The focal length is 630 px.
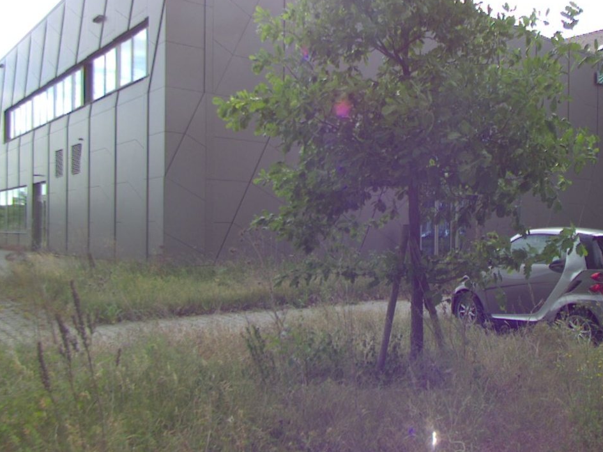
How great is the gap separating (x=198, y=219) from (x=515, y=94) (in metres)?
14.0

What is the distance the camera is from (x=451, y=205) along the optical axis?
265 inches

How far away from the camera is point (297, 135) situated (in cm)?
591

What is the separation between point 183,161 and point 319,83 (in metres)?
13.7

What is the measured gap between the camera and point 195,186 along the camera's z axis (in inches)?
729

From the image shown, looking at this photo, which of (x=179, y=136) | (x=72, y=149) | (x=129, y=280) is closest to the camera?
(x=129, y=280)

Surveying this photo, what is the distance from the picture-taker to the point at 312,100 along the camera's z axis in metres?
5.17

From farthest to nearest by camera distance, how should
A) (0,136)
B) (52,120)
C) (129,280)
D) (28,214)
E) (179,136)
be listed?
(0,136) → (28,214) → (52,120) → (179,136) → (129,280)

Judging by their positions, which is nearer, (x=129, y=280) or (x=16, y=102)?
(x=129, y=280)

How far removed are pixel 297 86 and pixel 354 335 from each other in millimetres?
3141

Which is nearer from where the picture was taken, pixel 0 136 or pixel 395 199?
pixel 395 199

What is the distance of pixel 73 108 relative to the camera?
2465cm

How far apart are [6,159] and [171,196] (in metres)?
20.5

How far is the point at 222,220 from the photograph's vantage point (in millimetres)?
19026

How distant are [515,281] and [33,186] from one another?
2649 cm

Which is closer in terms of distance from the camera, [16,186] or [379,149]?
[379,149]

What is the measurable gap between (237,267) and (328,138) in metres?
9.04

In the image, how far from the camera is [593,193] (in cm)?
3088

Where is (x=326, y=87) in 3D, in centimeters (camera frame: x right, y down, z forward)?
(21, -106, 507)

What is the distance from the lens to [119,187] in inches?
819

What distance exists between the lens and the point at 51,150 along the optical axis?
27.3 metres

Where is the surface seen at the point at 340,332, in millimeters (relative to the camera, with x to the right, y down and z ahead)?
(452, 1173, 7240)

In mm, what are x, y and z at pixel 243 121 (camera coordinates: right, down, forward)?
(-503, -872, 5604)
